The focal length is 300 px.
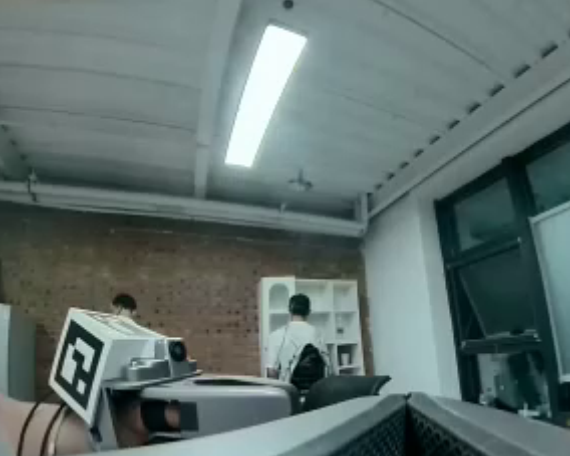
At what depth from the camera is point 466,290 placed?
2.440 meters

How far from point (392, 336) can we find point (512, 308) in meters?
1.274

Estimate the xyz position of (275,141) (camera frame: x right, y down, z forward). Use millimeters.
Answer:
(-95, -720, 2631)

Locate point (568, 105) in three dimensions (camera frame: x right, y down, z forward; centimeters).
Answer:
(178.2, -89.1, 136.0)

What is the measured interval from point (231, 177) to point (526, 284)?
2.868 meters

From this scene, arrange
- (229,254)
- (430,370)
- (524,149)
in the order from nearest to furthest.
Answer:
(524,149) < (430,370) < (229,254)

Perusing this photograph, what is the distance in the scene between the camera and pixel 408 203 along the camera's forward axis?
2898 millimetres

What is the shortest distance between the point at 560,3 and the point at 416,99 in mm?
1158

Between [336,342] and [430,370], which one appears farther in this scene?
[336,342]

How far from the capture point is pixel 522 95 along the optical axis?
1.567m

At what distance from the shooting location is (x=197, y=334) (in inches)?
115.43

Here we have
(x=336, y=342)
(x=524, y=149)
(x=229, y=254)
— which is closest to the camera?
(x=524, y=149)

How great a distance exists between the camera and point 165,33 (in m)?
1.697

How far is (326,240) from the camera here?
3.591m

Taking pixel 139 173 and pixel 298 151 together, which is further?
pixel 139 173

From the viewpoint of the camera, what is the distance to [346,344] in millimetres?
2978

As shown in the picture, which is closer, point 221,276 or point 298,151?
point 298,151

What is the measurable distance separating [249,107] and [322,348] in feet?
5.847

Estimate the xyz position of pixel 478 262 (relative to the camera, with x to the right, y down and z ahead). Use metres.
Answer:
(1.659, 0.296, 2.277)

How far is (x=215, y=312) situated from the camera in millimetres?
3045

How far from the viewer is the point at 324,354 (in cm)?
230.6

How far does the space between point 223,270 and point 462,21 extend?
2.906 m

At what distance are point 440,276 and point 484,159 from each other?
3.779ft
